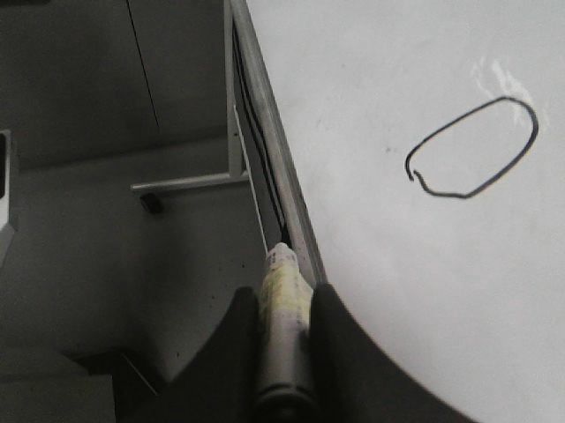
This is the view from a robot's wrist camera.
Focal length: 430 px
the depth at the spot at pixel 135,206 in metres? Tell me briefly.
Answer:
Around 1.35 m.
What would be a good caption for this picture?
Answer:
A robot's wrist camera looks down over the edge of a pale surface with a dark, bent loop lying on it.
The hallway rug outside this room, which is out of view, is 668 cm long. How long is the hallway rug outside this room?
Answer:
The hallway rug is 668 cm long.
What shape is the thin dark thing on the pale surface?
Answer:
An elongated loop with a small gap
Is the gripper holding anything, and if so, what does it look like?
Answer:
A pale, tapered object, apparently
What depth would a depth sensor at the camera report for the spot at pixel 147,208 in metres? Tell me briefly.
Answer:
Around 1.33 m.
Please tell me whether the point near 283,304 or the spot at pixel 64,91 is farther from the camera. Tell me briefly.
Answer:
Farther: the spot at pixel 64,91
